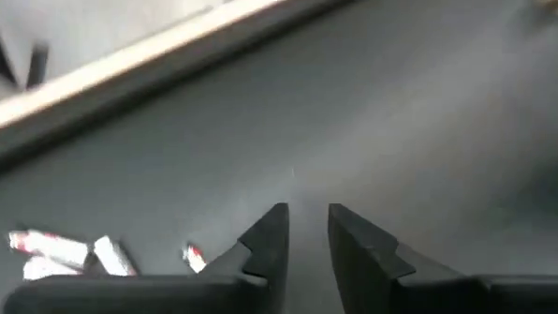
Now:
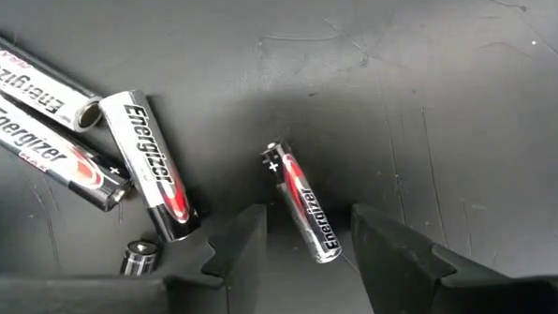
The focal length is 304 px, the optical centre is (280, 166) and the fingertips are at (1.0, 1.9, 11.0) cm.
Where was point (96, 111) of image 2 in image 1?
[90, 254]
